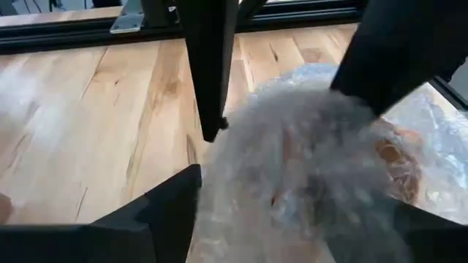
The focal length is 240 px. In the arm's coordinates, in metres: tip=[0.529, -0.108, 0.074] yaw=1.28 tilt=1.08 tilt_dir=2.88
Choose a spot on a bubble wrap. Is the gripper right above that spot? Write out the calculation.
Bubble wrap: pixel (307, 147)
Where the gripper would land: (257, 175)
Gap right in the image ≈ 0.017 m
Gap up in the image ≈ -0.007 m (measured parallel to the ground, though from here the point appears above the landing spot)
Image right, in the arm's axes = (cos(yaw), sin(yaw)) = (cos(1.28), sin(1.28)) = (0.287, 0.958)
Image up, in the arm's axes = (-sin(yaw), cos(yaw)) = (-0.958, 0.287)
Move = gap right * image right + gap up * image up = 0.017 * (0.287, 0.958) + (-0.007) * (-0.958, 0.287) = (0.012, 0.014) m
Target = tip + move = (0.529, -0.108) + (0.012, 0.014) = (0.541, -0.094) m
Length of the move = sqrt(0.012^2 + 0.014^2) = 0.018 m
Lined up (within 0.02 m)? 0.018 < 0.02, so yes
